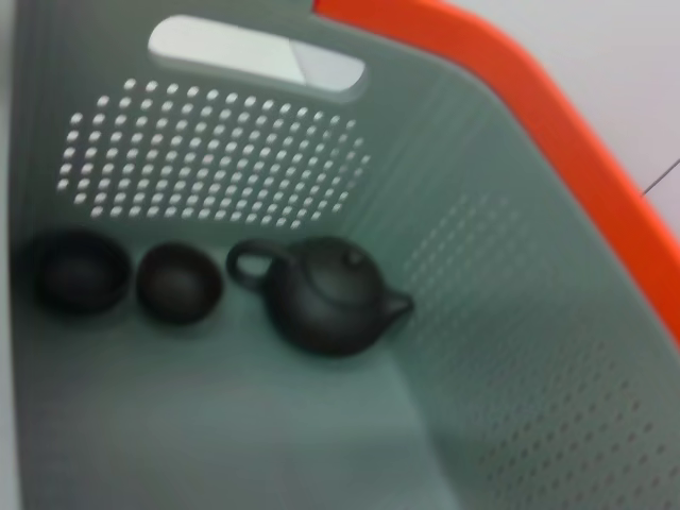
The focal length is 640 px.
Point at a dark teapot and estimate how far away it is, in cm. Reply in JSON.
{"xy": [319, 298], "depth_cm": 37.4}
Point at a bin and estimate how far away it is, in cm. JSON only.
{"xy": [213, 149], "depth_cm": 34.7}
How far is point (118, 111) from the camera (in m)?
0.308
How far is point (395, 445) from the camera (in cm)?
38.7
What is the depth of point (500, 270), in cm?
34.9
